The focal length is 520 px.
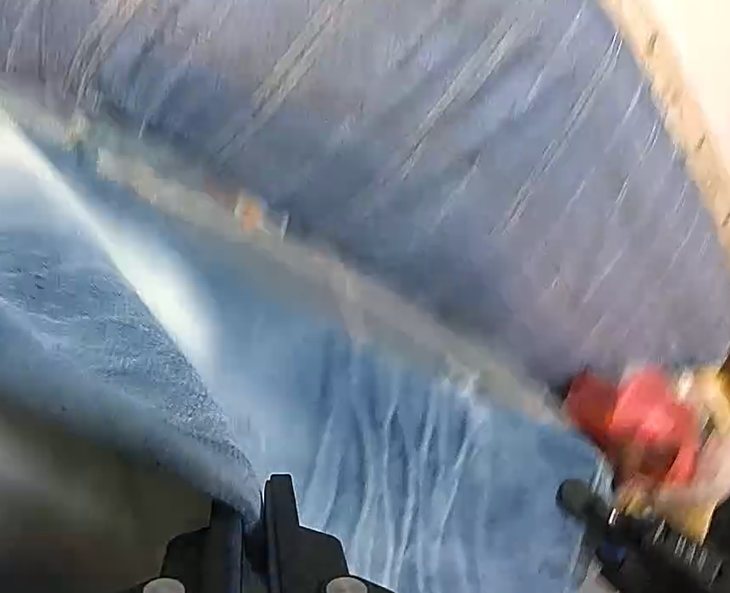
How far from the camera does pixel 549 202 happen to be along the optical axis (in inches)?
25.13

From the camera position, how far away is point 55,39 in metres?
0.340

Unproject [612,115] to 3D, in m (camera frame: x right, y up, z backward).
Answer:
(0.345, 0.246, -0.619)

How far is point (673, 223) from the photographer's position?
2.558 ft

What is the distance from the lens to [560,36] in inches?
20.90

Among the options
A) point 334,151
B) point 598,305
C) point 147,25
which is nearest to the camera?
point 147,25

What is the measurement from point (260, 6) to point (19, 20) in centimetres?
20.8

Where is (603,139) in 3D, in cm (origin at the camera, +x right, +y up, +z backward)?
(32.9, 21.4, -62.9)

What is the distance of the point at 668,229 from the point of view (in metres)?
0.779

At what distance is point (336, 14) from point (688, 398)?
2.889 ft

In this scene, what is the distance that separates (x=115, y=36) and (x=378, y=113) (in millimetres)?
255

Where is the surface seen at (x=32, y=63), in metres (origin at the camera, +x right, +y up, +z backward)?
(-0.265, 0.210, -0.342)

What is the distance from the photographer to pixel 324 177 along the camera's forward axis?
509mm

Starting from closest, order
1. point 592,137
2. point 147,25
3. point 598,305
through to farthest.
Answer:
point 147,25
point 592,137
point 598,305

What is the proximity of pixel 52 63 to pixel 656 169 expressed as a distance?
0.796 meters

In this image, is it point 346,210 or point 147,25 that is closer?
point 147,25

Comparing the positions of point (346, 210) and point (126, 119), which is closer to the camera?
point (126, 119)

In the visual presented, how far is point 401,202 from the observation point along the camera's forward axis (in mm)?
556

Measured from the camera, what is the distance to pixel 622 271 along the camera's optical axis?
2.533 feet

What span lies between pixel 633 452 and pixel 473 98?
1.815ft

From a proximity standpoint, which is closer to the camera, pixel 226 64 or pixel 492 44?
pixel 226 64

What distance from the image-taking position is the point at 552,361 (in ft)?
2.663

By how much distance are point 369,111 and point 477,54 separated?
14.1 centimetres
